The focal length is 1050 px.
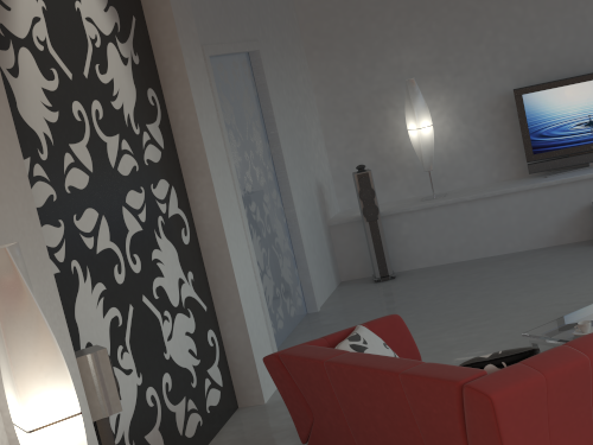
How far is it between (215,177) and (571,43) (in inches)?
194

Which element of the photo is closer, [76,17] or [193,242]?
[76,17]

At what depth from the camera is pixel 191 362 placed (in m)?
6.76

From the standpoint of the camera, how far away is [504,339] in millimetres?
7605

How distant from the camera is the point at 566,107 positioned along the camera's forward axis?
10436 millimetres

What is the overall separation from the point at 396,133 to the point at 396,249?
1281 mm

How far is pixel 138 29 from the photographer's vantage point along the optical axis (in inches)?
272

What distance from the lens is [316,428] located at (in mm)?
5775

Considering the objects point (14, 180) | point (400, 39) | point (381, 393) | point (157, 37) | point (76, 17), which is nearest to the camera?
point (14, 180)

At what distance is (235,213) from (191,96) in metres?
0.92

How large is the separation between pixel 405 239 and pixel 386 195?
752mm

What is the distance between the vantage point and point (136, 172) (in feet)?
21.3

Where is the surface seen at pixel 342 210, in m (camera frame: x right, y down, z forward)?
(0.50, -0.13, 11.42)

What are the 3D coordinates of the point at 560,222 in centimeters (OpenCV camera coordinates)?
(259, 0, 1030)

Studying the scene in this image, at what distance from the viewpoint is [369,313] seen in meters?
9.29

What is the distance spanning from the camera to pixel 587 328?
20.7 feet

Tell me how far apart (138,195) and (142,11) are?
4.53ft

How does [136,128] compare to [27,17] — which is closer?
[27,17]

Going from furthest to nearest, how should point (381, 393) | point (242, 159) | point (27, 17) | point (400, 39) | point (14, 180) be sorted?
point (400, 39)
point (242, 159)
point (27, 17)
point (381, 393)
point (14, 180)

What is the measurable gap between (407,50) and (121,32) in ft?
16.1

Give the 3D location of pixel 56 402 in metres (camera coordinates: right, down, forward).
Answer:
(-0.96, 0.72, 4.21)

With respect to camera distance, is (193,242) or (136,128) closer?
(136,128)

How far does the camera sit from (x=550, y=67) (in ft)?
34.9
